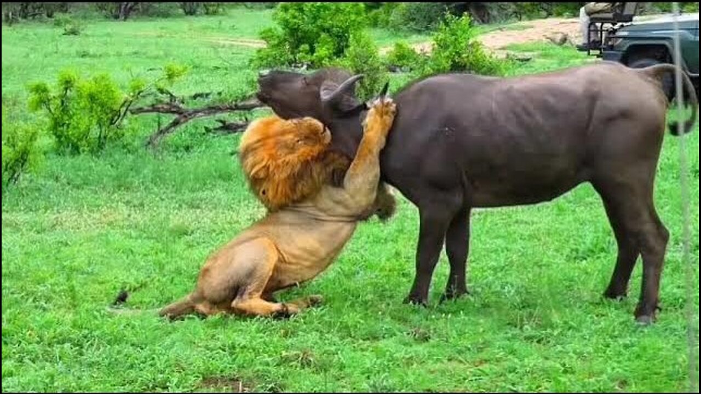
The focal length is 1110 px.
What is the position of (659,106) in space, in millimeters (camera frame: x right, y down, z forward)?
(1584, -464, 5695)

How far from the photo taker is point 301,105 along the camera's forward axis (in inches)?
253

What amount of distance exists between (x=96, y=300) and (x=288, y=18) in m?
12.0

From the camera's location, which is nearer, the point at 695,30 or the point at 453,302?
the point at 453,302

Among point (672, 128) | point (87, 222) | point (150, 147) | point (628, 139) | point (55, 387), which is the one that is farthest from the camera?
point (150, 147)

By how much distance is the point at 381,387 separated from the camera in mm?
4602

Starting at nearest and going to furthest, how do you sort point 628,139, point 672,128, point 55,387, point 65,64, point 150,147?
point 55,387, point 628,139, point 672,128, point 150,147, point 65,64

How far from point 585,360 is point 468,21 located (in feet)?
35.2

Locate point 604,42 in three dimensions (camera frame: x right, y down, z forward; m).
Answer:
(3.46, -2.10, 15.10)

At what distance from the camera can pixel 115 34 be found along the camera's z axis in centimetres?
2786

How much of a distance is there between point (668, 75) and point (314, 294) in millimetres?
3219

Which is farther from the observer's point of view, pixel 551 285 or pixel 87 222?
pixel 87 222

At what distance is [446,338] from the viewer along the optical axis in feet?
17.5

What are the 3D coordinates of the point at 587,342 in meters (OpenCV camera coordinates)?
(1.10, 0.68, 5.16)

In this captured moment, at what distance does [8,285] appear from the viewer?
670cm

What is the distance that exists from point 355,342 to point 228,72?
14256mm

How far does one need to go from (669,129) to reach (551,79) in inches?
54.1

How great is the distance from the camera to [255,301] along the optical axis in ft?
19.6

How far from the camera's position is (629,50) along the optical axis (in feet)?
46.5

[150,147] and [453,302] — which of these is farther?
[150,147]

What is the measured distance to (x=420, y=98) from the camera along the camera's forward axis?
241 inches

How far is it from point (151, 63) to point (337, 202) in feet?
48.3

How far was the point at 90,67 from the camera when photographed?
63.4 feet
